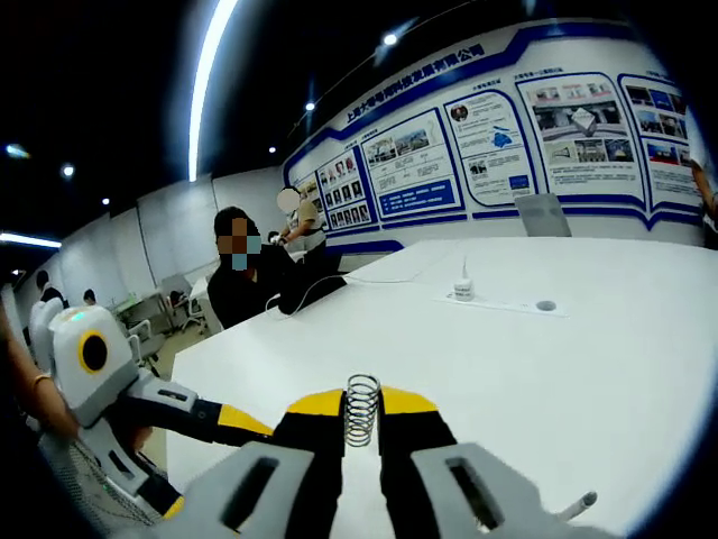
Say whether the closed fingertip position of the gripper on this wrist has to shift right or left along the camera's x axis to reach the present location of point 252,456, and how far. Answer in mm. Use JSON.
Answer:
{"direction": "left", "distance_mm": 35}

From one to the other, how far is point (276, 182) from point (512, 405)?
5.249 meters

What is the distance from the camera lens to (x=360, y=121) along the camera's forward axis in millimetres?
2548

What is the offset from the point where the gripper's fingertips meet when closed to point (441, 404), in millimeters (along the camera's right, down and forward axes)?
(82, 79, 97)

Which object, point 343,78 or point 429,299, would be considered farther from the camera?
point 343,78

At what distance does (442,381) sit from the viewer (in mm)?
258

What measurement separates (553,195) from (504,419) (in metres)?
1.543

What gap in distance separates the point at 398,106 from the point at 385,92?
28.3cm

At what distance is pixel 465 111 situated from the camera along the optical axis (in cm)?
161.0

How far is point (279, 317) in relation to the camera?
2.049ft

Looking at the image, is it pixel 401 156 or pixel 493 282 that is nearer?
pixel 493 282

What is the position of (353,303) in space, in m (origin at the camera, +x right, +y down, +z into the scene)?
(-0.024, 0.066, 0.588)

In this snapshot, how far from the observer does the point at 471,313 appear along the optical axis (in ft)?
1.279

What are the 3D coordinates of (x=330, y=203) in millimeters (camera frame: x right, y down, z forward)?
(-535, -1195, 3674)

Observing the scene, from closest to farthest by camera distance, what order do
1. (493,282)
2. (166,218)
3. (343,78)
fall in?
(493,282)
(343,78)
(166,218)

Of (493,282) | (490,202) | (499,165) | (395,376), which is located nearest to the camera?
(395,376)

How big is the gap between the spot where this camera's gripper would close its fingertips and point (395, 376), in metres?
0.184

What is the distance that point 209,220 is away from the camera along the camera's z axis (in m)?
3.708

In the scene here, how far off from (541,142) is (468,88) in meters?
0.815

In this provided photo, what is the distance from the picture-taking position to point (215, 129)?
255.9cm

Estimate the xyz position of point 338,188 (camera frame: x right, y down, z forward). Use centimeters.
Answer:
(-38.0, -135.0, 337.3)

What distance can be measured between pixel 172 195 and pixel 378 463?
4.992m

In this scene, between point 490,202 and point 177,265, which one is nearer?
point 490,202

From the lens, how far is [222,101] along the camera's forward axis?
2.003 m

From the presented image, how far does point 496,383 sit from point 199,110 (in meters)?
2.863

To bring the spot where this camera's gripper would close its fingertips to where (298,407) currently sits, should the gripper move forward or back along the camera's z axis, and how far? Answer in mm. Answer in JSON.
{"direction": "back", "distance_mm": 46}

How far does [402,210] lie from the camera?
8.811ft
